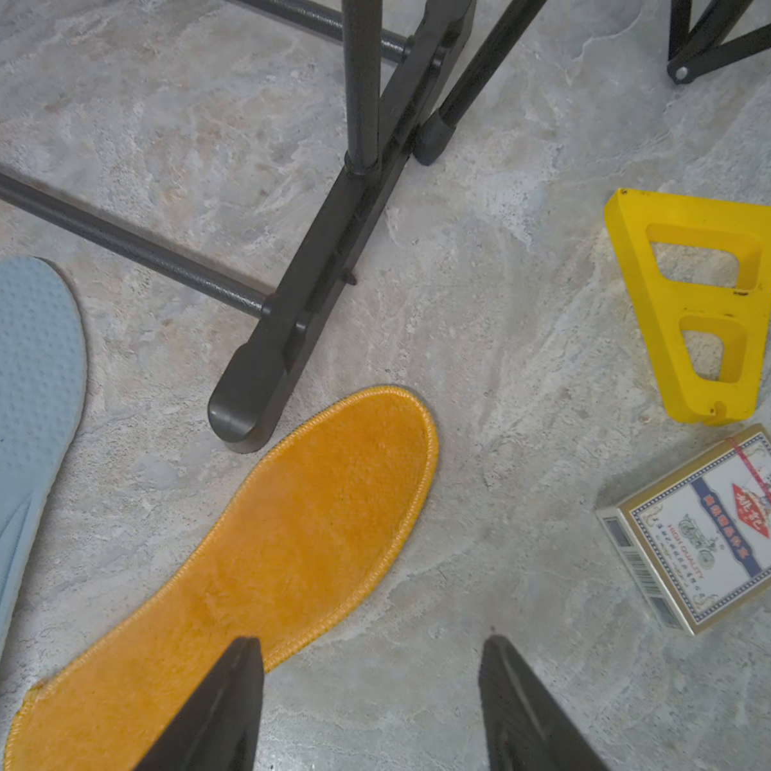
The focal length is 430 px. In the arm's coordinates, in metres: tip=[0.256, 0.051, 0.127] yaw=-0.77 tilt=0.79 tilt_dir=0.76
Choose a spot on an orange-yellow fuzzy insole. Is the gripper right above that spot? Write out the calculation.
Orange-yellow fuzzy insole: at (301, 547)
Going straight down, the gripper lands at: (358, 606)
Gap right in the image ≈ -0.028 m
Gap up in the image ≈ 0.024 m
Image right, in the arm's axes = (cos(yaw), sin(yaw)) = (cos(-0.77), sin(-0.77)) = (0.718, -0.696)
Image up, in the arm's axes = (-sin(yaw), cos(yaw)) = (0.696, 0.718)
Move = gap right × image right + gap up × image up = -0.028 × (0.718, -0.696) + 0.024 × (0.696, 0.718) = (-0.003, 0.037) m
Target = tip + move = (0.256, 0.051) + (-0.003, 0.037) = (0.253, 0.088) m
Length of the move = √((-0.003)² + 0.037²) = 0.037 m
Lined up (within 0.02 m)? 0.037 ≥ 0.02, so no
